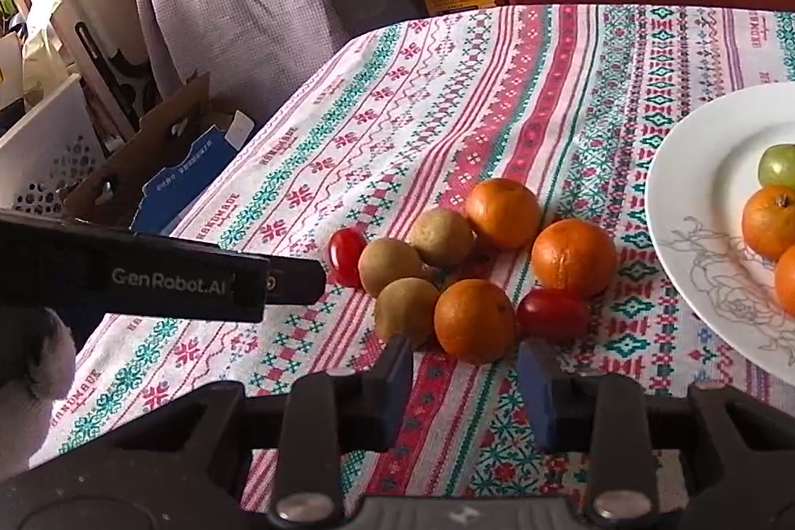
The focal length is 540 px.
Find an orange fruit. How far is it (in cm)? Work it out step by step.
Position in the image: (572, 255)
Opposite edges: (532, 245), (616, 268)
Apparent span = √((616 − 532)² + (268 − 245)²) = 87 px
True span ≈ 3.4 cm
Distance = focal length × true span / apparent span = 540 × 3.4 / 87 = 21.1 cm
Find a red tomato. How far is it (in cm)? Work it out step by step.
Position in the image: (548, 315)
Opposite edges: (516, 312), (588, 319)
Apparent span = √((588 − 516)² + (319 − 312)²) = 72 px
True span ≈ 2.7 cm
Distance = focal length × true span / apparent span = 540 × 2.7 / 72 = 20.2 cm
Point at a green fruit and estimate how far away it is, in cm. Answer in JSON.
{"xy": [794, 167], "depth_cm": 19.8}
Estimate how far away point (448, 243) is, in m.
0.22
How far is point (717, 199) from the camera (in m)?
0.22
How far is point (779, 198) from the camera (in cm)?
18.1
